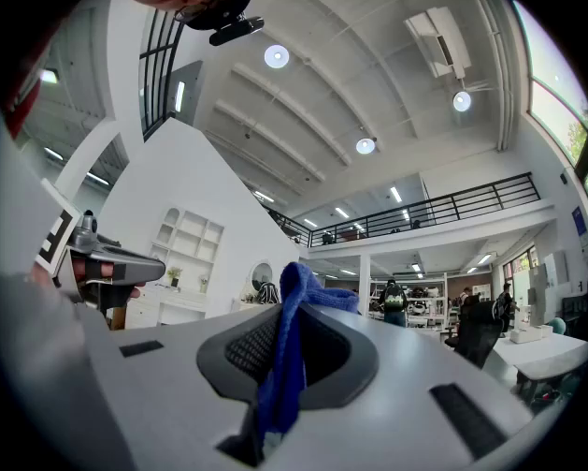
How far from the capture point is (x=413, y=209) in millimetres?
3247

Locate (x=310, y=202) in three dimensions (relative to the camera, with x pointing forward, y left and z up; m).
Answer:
(6.538, -0.793, 1.549)

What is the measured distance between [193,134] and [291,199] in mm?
5958

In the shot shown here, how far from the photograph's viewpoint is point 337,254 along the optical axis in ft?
14.594

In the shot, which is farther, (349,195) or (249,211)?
(349,195)

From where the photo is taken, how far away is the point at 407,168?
3.454 meters

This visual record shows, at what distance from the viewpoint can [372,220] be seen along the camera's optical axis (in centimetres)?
410.4

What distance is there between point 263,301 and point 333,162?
5604mm

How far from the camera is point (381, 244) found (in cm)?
339.9

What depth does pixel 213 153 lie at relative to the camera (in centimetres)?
244.7

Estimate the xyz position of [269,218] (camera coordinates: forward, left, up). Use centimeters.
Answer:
(306.6, 53.5, 37.1)

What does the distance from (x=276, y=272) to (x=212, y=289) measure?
1291 mm

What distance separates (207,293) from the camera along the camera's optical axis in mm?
1910

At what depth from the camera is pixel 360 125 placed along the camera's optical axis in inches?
145.47

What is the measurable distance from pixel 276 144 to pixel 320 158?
1846 millimetres

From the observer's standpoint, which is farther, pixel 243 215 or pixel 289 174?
pixel 289 174

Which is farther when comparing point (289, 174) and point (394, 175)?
point (289, 174)
